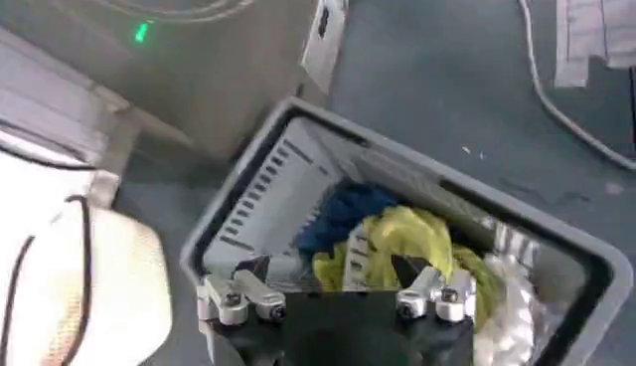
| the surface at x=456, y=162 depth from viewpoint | 0.461 m |
